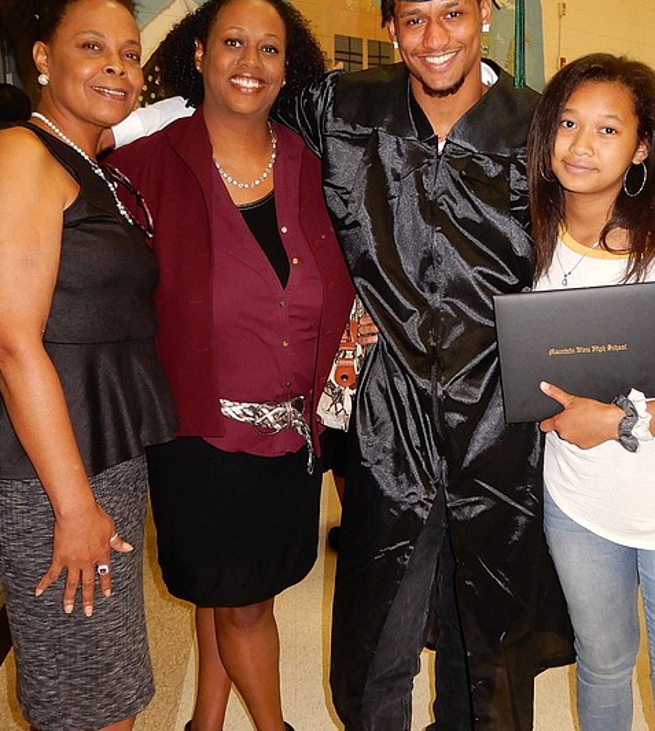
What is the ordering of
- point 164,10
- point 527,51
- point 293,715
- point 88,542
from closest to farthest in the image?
point 88,542 → point 293,715 → point 164,10 → point 527,51

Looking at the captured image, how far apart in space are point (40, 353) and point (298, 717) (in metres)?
1.51

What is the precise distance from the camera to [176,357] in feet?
5.15

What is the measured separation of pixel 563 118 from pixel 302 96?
544 millimetres

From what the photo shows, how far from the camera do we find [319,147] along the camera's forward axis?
5.61ft

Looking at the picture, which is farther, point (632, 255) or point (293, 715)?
point (293, 715)

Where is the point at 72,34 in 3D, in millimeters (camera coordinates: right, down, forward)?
(-420, -545, 1460)

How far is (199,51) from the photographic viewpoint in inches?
69.6

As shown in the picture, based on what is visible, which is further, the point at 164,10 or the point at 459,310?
the point at 164,10

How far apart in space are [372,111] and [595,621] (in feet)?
3.29

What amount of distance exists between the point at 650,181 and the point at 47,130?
990 mm

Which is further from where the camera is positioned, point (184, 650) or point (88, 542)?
point (184, 650)

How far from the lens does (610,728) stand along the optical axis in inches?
63.6

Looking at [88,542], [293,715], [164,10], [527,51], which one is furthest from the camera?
[527,51]

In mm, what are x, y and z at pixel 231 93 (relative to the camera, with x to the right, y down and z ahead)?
(-176, -499, 1612)

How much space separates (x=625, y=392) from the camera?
4.51 feet

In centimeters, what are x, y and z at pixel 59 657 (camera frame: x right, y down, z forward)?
(-44, 48, 140)

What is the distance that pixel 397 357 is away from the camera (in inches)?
59.8

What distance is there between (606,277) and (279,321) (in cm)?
59

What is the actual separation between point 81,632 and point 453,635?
2.37ft

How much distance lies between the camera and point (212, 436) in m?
1.60

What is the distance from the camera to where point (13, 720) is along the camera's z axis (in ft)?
7.77

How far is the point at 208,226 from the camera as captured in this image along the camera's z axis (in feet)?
5.19
